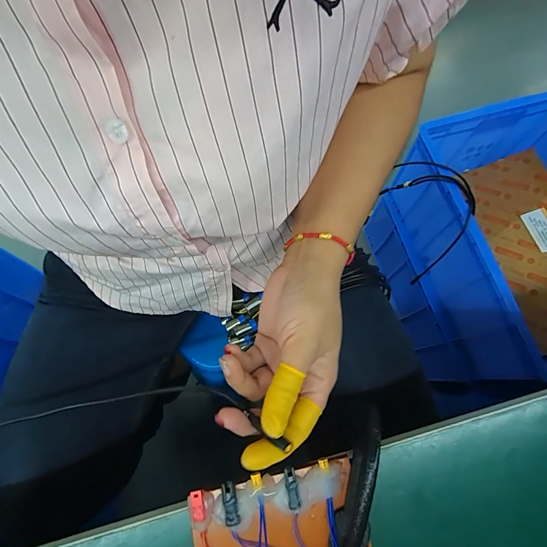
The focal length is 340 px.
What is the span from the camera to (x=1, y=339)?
0.59 metres

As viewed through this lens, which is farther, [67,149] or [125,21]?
[67,149]

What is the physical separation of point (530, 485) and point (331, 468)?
15.9 centimetres

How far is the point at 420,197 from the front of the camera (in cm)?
80.4

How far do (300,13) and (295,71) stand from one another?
23 millimetres

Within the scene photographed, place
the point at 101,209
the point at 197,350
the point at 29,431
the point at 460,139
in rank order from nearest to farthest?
the point at 101,209
the point at 29,431
the point at 197,350
the point at 460,139

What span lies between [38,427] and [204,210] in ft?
1.22

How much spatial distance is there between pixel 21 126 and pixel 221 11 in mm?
116

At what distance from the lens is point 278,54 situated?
17.3 centimetres

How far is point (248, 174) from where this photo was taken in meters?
0.21

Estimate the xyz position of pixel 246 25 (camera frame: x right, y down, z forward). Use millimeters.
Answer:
(-13, -116, 164)

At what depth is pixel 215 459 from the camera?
2.847 feet

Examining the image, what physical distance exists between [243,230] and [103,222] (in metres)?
0.09

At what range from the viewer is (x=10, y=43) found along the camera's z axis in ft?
0.52

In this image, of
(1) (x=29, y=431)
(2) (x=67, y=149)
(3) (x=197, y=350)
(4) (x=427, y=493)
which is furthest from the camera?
(3) (x=197, y=350)

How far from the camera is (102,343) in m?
0.43

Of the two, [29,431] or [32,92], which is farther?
[29,431]

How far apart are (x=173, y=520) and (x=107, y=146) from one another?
0.26m

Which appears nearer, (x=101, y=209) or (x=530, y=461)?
(x=101, y=209)

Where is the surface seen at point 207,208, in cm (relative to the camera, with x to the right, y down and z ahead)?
(-4.3, -4.2, 22.0)

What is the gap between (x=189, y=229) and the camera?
0.764ft

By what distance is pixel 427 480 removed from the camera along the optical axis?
25.1cm

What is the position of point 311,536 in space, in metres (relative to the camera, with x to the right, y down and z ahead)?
(0.026, 0.183, 0.231)
